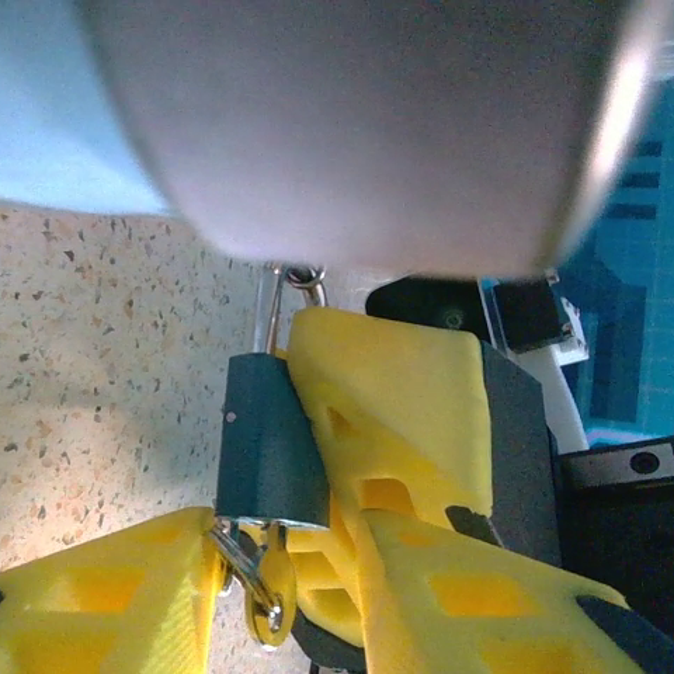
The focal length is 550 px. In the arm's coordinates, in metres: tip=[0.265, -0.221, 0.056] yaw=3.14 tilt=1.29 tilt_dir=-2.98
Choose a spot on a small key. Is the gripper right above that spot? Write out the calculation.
Small key: pixel (275, 570)
Going straight down, the gripper lands at: (53, 489)
Offset right in the image ≈ -0.011 m (measured parallel to the ground, though from here the point appears right of the landing spot)
Offset up in the image ≈ 0.002 m
Image right, in the arm's axes = (cos(yaw), sin(yaw)) = (cos(3.14), sin(3.14)) = (-1.000, 0.002)
Image up, in the arm's axes = (-sin(yaw), cos(yaw)) = (-0.002, -1.000)
Move = offset right × image right + offset up × image up = -0.011 × (-1.000, 0.002) + 0.002 × (-0.002, -1.000) = (0.011, -0.002) m
Target = tip + move = (0.265, -0.221) + (0.011, -0.002) = (0.276, -0.223) m
Distance to move = √(0.011² + (-0.002)²) = 0.011 m
Lined up (within 0.02 m)? 0.011 < 0.02, so yes
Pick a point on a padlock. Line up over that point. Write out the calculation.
Padlock: pixel (268, 441)
Going straight down, the gripper lands at: (53, 489)
Offset right in the image ≈ -0.007 m (measured parallel to the ground, though from here the point appears right of the landing spot)
Offset up in the image ≈ 0.021 m
Image right, in the arm's axes = (cos(yaw), sin(yaw)) = (cos(3.14), sin(3.14)) = (-1.000, 0.002)
Image up, in the arm's axes = (-sin(yaw), cos(yaw)) = (-0.002, -1.000)
Move = offset right × image right + offset up × image up = -0.007 × (-1.000, 0.002) + 0.021 × (-0.002, -1.000) = (0.007, -0.021) m
Target = tip + move = (0.265, -0.221) + (0.007, -0.021) = (0.272, -0.242) m
Distance to move = √(0.007² + (-0.021)²) = 0.022 m
Lined up already (within 0.02 m)? 0.022 ≥ 0.02, so no
